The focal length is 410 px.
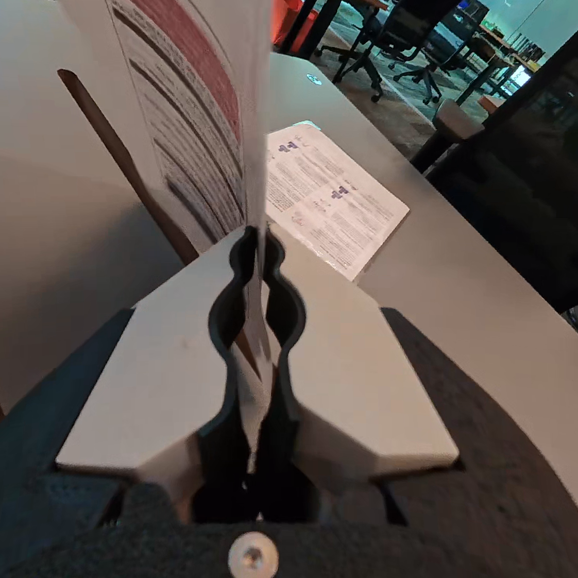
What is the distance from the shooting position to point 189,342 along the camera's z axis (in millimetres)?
86

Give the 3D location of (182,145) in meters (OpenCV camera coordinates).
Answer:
(-0.050, -0.066, 0.183)

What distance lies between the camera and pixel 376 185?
0.659 m

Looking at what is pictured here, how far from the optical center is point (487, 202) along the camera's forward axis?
103.6 centimetres

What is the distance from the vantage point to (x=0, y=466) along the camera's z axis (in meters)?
0.062

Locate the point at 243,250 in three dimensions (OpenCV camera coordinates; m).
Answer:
(-0.014, -0.012, 0.119)

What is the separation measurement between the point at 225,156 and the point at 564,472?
48.8 centimetres

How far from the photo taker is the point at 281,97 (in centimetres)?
67.6

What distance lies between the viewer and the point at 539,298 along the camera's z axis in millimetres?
711

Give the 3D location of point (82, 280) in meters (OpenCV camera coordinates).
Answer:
(-0.149, -0.007, 0.285)

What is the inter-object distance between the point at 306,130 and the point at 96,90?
0.329 metres

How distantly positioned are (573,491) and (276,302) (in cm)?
48.2

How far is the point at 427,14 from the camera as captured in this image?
3.102 metres

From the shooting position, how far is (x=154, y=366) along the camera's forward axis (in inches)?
3.14

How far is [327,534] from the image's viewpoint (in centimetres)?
5.4
